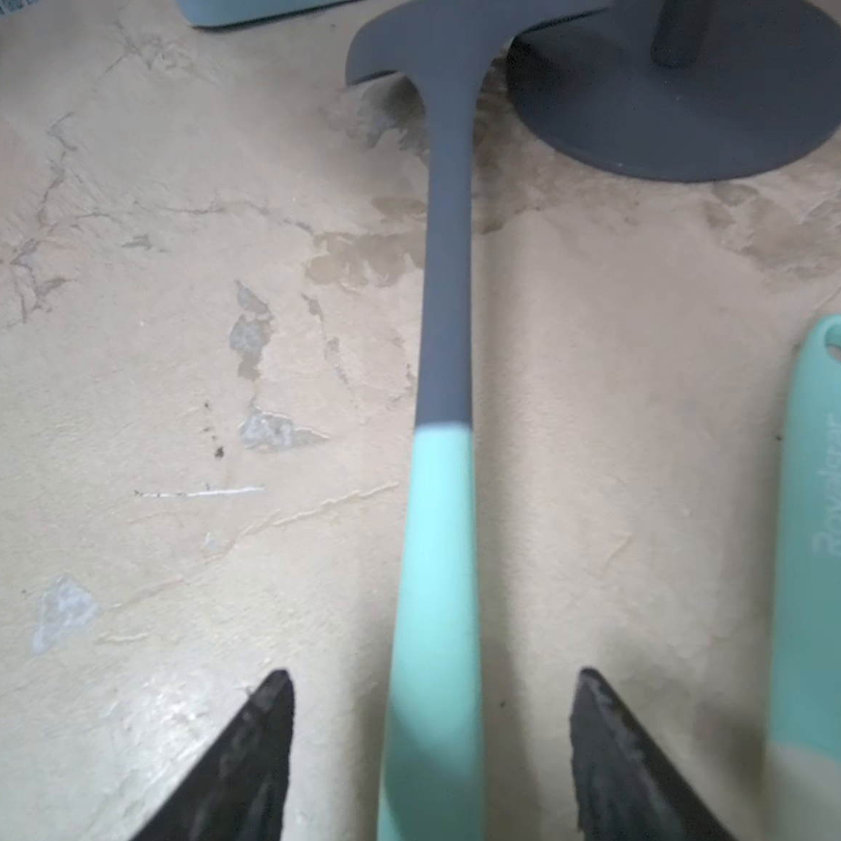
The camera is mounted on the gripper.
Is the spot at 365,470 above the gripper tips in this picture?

Yes

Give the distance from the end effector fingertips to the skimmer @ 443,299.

Around 90 millimetres

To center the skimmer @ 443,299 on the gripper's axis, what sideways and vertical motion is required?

Right by 1 millimetre and up by 59 millimetres

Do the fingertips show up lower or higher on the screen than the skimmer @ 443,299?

Lower

